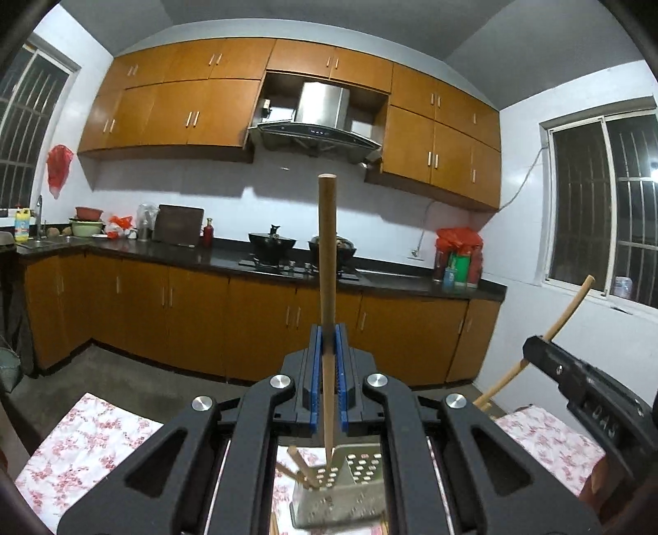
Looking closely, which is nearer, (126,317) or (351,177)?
(126,317)

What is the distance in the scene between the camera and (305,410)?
68mm

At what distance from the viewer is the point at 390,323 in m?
1.520

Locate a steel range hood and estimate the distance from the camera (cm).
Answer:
(317,124), 139.2 cm

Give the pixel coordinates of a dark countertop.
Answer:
(230, 257)

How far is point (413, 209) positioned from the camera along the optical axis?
6.727ft

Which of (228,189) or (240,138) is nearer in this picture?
(240,138)

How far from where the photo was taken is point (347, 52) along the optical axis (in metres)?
1.412

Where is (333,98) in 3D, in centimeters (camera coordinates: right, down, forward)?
(3.9, -120.3, 152.1)

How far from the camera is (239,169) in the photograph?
5.901ft

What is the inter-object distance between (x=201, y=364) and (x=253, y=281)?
0.666m

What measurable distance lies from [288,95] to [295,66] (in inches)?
13.69

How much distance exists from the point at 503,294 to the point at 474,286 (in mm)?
305

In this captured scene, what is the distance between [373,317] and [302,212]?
0.959 meters

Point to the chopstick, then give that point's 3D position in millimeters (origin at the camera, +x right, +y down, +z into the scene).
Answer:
(327, 264), at (0, -1, 95)

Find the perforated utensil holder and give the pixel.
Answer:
(350, 486)

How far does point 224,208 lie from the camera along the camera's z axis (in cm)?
181.6

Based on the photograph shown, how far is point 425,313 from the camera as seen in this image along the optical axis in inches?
61.05

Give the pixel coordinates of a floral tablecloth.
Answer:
(91, 445)

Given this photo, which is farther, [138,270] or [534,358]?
[138,270]

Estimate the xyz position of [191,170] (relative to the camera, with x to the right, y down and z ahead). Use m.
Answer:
(-1.102, -0.777, 1.735)

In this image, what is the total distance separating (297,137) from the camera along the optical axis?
1.467 meters
